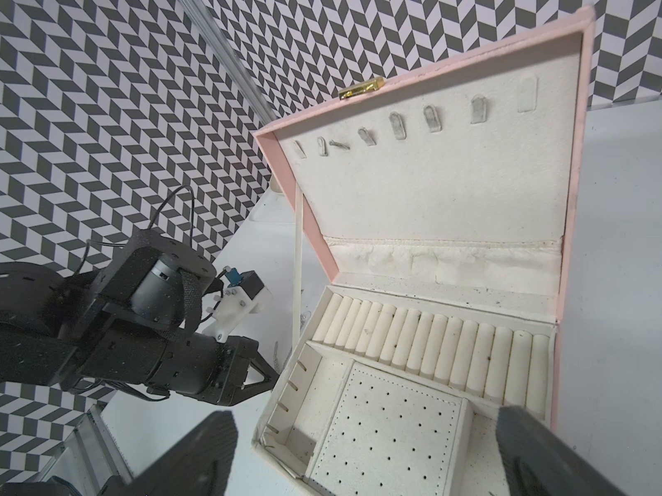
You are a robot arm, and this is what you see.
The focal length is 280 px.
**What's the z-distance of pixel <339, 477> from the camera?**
roughly 21.0 centimetres

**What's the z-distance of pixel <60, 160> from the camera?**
roughly 51.6 centimetres

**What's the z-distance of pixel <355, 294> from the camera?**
roughly 31.3 centimetres

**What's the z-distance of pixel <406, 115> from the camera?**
roughly 18.7 centimetres

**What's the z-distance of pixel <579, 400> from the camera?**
roughly 22.2 centimetres

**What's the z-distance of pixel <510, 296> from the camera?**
roughly 23.2 centimetres

